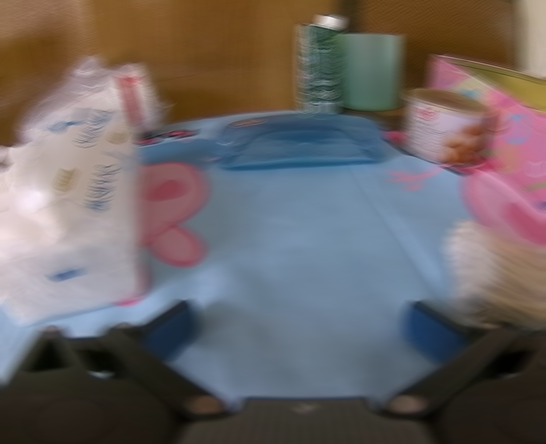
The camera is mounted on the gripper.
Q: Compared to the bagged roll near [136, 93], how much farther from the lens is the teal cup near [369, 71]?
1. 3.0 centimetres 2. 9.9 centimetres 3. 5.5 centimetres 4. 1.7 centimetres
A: 3. 5.5 centimetres
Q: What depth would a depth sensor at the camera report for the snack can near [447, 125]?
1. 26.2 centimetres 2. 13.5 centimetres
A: 1. 26.2 centimetres
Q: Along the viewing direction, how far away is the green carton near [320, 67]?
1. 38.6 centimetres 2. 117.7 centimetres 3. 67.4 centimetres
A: 1. 38.6 centimetres
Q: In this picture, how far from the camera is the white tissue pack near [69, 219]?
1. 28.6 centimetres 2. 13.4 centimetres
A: 2. 13.4 centimetres
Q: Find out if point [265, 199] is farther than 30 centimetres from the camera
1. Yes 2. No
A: 2. No
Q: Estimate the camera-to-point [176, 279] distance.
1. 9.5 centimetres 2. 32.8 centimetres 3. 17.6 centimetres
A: 3. 17.6 centimetres
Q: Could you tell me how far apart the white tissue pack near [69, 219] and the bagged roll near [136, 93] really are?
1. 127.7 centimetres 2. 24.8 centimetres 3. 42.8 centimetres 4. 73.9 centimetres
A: 2. 24.8 centimetres
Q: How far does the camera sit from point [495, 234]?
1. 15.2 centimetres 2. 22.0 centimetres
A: 1. 15.2 centimetres
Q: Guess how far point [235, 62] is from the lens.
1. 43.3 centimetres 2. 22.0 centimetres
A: 1. 43.3 centimetres
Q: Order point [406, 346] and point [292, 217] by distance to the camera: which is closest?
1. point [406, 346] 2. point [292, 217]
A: 1. point [406, 346]
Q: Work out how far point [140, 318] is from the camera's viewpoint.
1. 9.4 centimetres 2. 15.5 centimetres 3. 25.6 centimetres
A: 2. 15.5 centimetres
